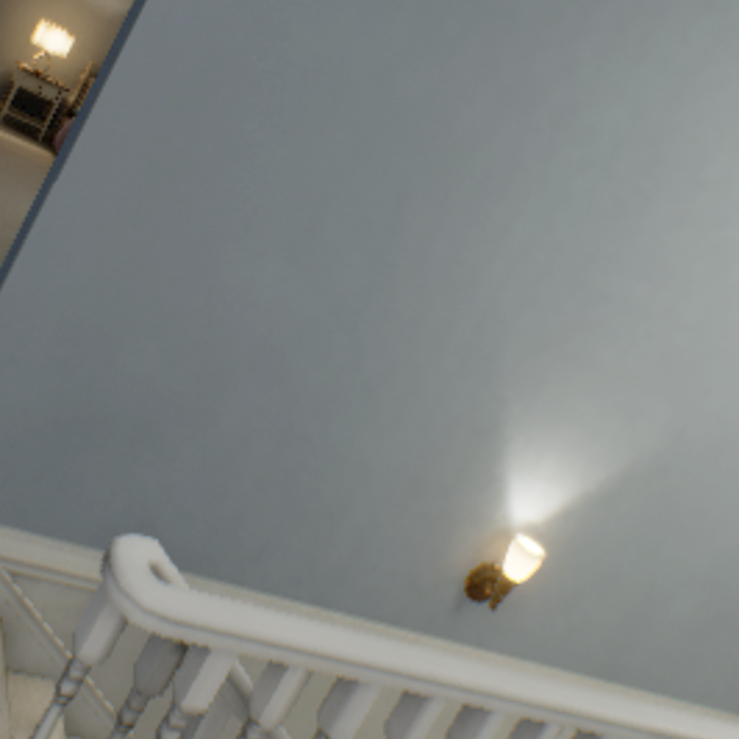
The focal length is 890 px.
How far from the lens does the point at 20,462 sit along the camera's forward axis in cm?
236

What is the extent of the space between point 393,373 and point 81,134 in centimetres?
119

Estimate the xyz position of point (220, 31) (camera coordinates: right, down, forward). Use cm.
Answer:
(-36, -82, 203)

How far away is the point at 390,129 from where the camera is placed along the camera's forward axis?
93.0 inches

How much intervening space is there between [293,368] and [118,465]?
21.8 inches

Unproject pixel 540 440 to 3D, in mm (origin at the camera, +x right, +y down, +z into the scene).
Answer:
(524, 191, 3138)

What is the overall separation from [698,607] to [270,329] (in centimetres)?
223

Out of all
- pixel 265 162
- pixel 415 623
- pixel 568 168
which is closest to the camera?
pixel 265 162

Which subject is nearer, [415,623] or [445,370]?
[445,370]

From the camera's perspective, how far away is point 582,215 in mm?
2782

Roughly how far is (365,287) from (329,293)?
0.11m

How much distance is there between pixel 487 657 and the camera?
3.50 metres

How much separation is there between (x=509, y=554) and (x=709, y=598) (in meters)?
1.09

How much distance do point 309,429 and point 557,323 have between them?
0.85 meters

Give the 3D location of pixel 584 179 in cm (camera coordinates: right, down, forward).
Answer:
(63, -58, 272)

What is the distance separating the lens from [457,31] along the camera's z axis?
2.31 meters

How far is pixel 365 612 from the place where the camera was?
3155mm

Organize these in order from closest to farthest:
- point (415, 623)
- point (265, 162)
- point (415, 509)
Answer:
point (265, 162) < point (415, 509) < point (415, 623)

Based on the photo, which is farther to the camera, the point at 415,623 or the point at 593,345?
the point at 415,623

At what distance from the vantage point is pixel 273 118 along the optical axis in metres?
2.20

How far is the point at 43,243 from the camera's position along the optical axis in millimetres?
2094

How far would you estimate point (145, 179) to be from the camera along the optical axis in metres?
2.13

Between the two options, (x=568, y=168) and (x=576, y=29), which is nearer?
(x=576, y=29)
